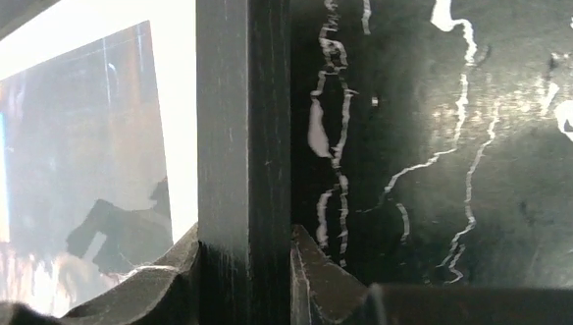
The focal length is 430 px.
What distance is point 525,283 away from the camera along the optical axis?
0.525 ft

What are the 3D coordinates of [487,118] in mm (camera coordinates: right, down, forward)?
(76, -17, 165)

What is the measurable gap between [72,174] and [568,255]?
0.245 meters

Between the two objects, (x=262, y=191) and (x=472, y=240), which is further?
(x=472, y=240)

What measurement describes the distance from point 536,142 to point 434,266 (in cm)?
6.1

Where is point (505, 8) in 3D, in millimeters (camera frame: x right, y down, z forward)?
(81, -57, 161)

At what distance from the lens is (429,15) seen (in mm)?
175

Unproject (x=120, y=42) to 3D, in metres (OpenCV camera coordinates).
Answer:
(-0.080, -0.058, 0.205)

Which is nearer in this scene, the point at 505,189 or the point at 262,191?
the point at 262,191

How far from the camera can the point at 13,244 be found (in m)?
0.305

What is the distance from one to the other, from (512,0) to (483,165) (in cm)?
6.1

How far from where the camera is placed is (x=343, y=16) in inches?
7.60

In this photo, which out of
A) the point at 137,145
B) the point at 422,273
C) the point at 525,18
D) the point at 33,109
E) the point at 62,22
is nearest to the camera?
the point at 525,18

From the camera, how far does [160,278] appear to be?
0.293ft

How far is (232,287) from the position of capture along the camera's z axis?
4.23 inches

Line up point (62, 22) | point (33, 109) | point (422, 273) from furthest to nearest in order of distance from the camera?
point (33, 109) → point (62, 22) → point (422, 273)

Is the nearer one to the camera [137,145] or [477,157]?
[477,157]

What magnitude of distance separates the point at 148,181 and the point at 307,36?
100 millimetres

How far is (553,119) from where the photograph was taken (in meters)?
0.155

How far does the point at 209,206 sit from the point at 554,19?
137 mm

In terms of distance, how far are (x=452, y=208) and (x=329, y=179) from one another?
0.055 m

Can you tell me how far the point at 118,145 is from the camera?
0.693 feet

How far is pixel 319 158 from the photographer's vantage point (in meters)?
0.201
